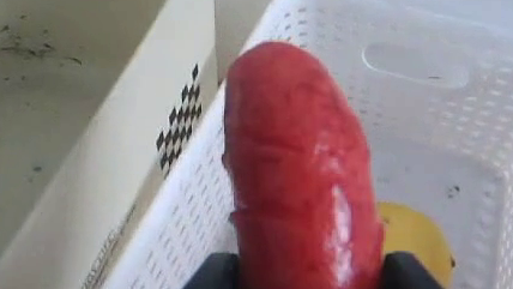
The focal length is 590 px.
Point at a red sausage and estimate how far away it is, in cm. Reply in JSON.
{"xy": [297, 155], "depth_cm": 9.4}
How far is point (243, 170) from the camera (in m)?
0.097
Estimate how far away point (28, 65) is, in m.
0.363
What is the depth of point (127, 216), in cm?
21.1
